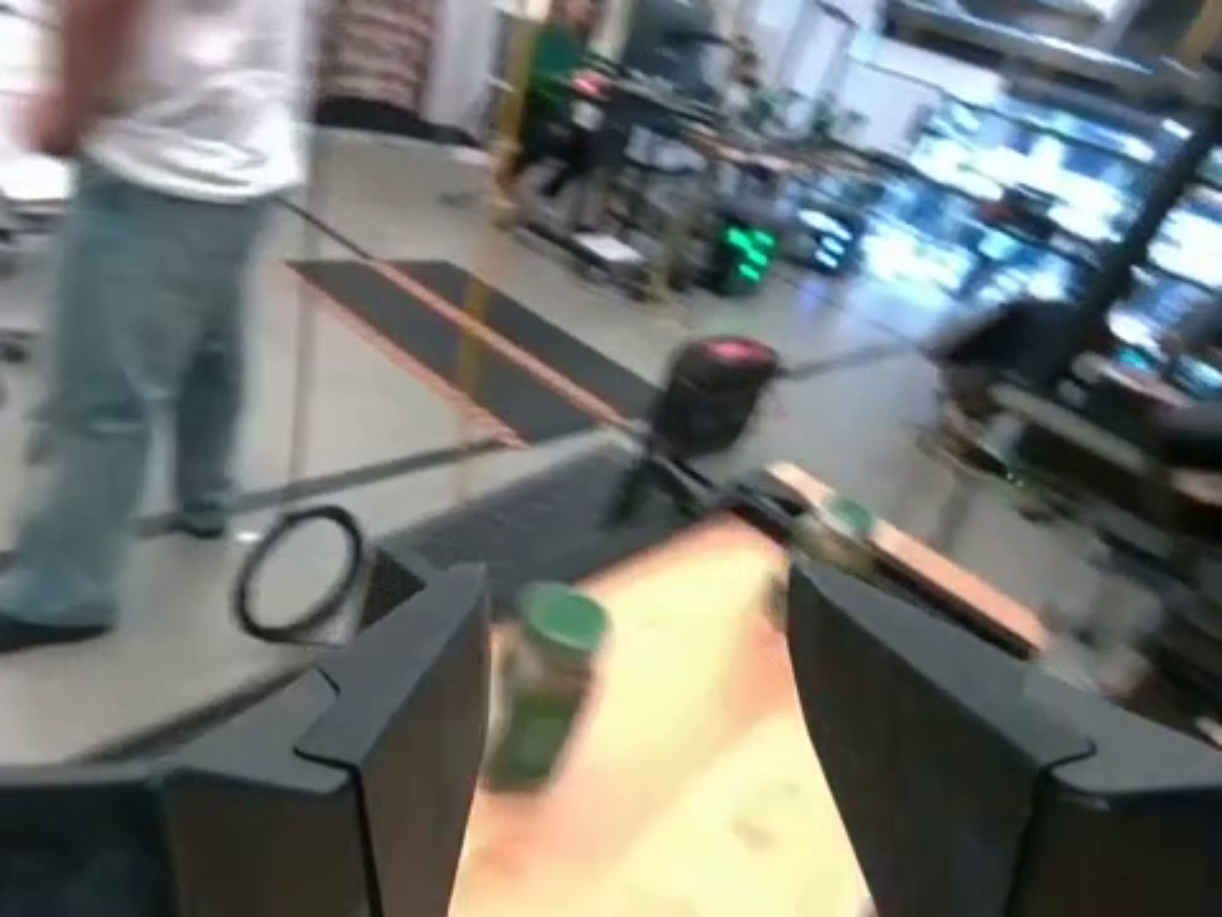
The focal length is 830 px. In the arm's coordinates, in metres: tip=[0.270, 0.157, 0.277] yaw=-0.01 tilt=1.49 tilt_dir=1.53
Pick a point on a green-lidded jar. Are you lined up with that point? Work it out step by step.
Green-lidded jar: pixel (548, 673)
Going straight down, the gripper lands: below the picture
Error right in the picture ≈ 0.045 m
Error up in the picture ≈ 0.218 m
Picture right, in the arm's axes = (cos(yaw), sin(yaw)) = (cos(-0.01), sin(-0.01)) = (1.000, -0.010)
Picture up, in the arm's axes = (-sin(yaw), cos(yaw)) = (0.010, 1.000)
Move = error right · picture right + error up · picture up = 0.045 · (1.000, -0.010) + 0.218 · (0.010, 1.000) = (0.047, 0.218) m
Goal = tip + move = (0.270, 0.157) + (0.047, 0.218) = (0.317, 0.375) m
Distance to move = √(0.047² + 0.218²) = 0.223 m
Lined up (within 0.02 m)? 0.223 ≥ 0.02, so no
